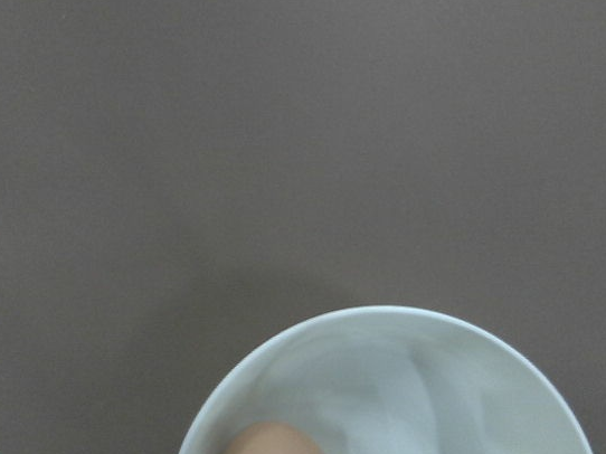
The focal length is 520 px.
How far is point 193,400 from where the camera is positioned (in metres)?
0.185

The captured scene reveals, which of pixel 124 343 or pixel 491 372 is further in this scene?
pixel 124 343

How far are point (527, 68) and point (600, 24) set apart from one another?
37 millimetres

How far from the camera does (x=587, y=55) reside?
0.210 m

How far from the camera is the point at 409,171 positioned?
20.0cm

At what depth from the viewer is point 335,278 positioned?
19.4 centimetres

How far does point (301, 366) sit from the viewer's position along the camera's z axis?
18.2 centimetres

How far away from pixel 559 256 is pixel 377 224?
0.071 metres

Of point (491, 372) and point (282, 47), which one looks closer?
point (491, 372)

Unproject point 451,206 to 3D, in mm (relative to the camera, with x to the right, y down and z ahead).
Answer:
(56, -8, 200)

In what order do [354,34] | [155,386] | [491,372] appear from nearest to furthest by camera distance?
[491,372] < [155,386] < [354,34]

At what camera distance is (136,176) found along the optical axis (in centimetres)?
19.4

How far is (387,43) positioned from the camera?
20.6cm

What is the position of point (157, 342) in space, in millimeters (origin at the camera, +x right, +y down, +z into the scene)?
(-53, 42, 187)

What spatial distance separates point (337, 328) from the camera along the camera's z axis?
162 mm

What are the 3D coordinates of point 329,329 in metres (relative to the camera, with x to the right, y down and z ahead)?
(0.008, 0.032, 0.161)

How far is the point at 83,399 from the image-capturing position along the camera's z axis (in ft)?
0.600

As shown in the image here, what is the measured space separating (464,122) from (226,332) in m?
0.121

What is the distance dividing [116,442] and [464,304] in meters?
0.136

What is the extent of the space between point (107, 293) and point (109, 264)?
0.011m

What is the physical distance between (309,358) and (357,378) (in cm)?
1.9

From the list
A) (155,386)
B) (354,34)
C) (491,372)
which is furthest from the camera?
(354,34)
